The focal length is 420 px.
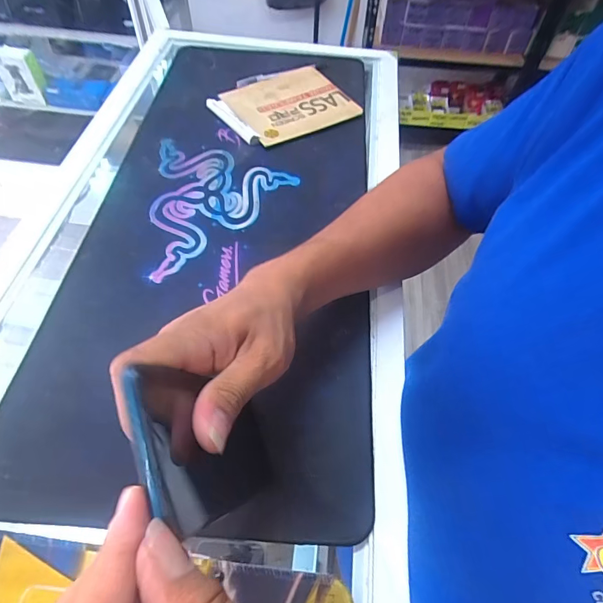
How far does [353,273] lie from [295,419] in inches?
4.98

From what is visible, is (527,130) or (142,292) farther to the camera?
(142,292)

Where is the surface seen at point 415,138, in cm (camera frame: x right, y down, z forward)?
(61.1, -87.0, 224.5)

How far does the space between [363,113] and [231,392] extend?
0.49m

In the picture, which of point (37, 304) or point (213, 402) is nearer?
point (213, 402)

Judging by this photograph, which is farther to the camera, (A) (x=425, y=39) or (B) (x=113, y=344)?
(A) (x=425, y=39)

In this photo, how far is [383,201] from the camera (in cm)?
35.3

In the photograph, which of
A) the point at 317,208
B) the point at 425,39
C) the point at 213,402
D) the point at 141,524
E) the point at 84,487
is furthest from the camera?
the point at 425,39

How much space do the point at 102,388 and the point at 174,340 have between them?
182 mm

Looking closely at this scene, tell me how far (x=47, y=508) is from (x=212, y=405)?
18.4 cm

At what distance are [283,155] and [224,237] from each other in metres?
0.16

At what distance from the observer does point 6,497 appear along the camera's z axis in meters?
0.30

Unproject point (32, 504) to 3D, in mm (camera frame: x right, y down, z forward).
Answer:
(-190, 144, 295)

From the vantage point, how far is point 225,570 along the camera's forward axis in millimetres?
273

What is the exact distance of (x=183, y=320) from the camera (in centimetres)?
23.0

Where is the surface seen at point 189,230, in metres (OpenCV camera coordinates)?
(-0.121, -0.076, 0.456)

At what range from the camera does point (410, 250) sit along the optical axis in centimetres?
37.6

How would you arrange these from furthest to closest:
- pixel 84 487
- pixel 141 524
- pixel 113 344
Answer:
pixel 113 344
pixel 84 487
pixel 141 524

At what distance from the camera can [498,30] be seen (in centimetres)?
198.8

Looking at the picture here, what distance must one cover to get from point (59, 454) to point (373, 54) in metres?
0.73

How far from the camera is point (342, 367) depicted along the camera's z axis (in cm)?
36.3

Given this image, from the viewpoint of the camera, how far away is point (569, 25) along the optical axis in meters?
1.92

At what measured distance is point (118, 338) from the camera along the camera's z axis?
1.244ft
